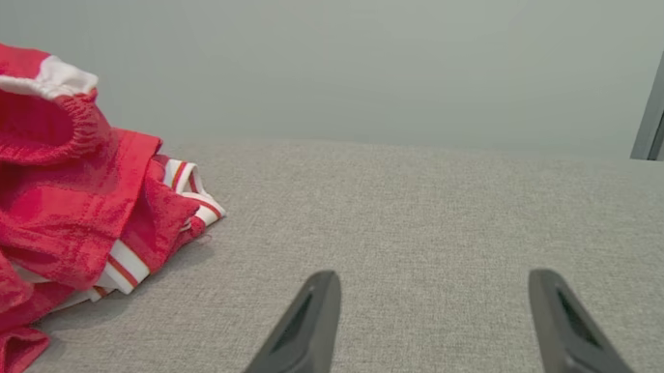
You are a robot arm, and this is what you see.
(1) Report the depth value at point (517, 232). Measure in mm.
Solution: 283 mm
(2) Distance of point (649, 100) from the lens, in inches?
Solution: 24.3 in
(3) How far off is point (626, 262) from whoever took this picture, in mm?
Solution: 246 mm
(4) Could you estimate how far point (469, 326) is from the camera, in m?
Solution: 0.217 m
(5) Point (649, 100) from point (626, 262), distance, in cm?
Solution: 49.4 cm
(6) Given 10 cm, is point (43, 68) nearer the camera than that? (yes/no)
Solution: no
